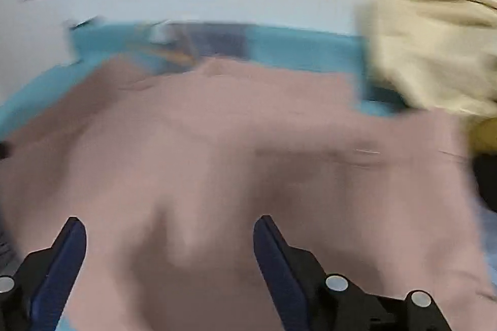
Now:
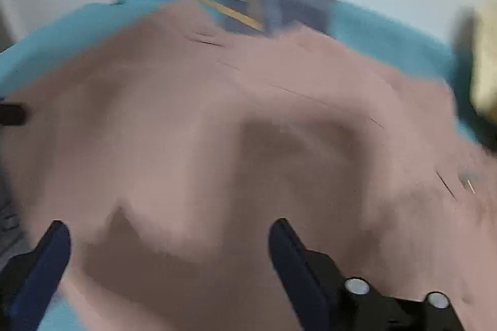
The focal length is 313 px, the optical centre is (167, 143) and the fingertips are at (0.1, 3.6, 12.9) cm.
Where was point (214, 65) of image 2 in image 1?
[159, 102]
